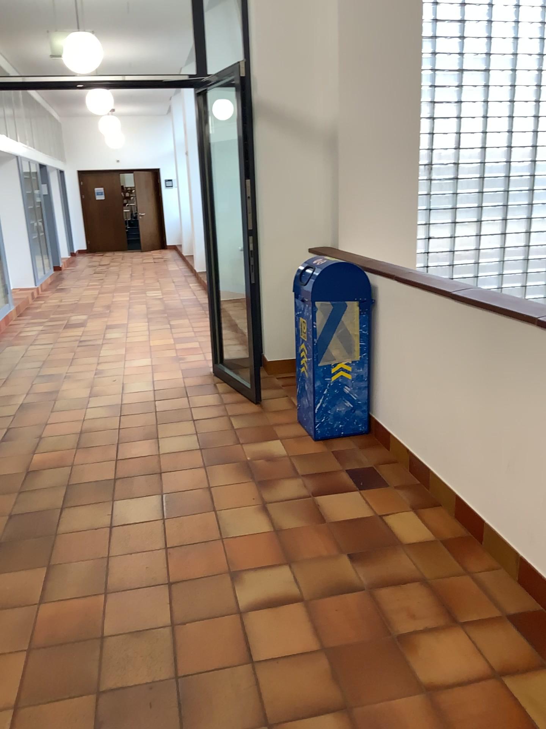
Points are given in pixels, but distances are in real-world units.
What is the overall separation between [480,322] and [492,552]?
0.95 m

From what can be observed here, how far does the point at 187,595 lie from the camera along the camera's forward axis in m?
2.34

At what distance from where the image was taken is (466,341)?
258 cm

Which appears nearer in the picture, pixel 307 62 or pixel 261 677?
pixel 261 677

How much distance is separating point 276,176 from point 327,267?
1.51 m

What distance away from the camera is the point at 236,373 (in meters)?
4.93

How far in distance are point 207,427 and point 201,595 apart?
1.74 metres

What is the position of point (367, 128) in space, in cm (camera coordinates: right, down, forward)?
(72, -173, 457)

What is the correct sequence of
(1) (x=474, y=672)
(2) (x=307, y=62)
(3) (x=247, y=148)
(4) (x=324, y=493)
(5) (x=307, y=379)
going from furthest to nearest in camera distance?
1. (2) (x=307, y=62)
2. (3) (x=247, y=148)
3. (5) (x=307, y=379)
4. (4) (x=324, y=493)
5. (1) (x=474, y=672)

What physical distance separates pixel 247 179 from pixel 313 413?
5.25 feet

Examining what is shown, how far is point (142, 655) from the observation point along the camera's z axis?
205 centimetres

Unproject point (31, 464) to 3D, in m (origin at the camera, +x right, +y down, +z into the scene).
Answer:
(-1.42, 0.64, 3.57)

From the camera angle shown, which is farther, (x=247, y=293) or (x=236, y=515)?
(x=247, y=293)

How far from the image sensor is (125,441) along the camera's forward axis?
383cm

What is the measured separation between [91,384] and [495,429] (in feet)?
11.4

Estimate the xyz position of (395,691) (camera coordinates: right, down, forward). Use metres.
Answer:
(0.38, 1.04, 1.87)

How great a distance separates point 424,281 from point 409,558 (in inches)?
51.3

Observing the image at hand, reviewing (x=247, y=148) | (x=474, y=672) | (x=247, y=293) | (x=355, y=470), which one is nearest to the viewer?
(x=474, y=672)

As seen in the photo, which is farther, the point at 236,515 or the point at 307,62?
the point at 307,62

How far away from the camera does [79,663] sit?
6.64 feet

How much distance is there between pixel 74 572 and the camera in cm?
251

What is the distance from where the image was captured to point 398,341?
3.28 metres

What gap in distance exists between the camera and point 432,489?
301 cm
